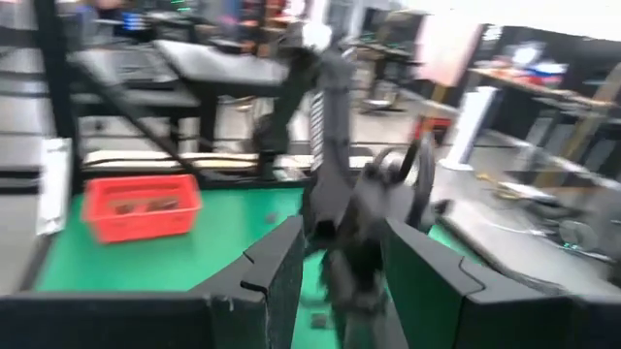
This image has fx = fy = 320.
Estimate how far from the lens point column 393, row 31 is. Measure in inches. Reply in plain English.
In this image, the depth of point column 393, row 31 is roughly 180.1in.
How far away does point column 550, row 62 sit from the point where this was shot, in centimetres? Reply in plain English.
In camera coordinates, point column 550, row 62 has a depth of 360.4cm.
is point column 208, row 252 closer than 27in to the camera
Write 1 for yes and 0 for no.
1
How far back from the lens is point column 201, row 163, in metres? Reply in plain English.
From the viewpoint of this photo, point column 201, row 163 is 0.733m away.
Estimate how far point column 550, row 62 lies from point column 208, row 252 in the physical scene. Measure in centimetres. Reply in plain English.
Going straight from point column 208, row 252 to point column 550, row 62 covers 448.6cm.
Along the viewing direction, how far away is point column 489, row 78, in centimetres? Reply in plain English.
The range from the camera to point column 489, row 78 is 425.8cm.
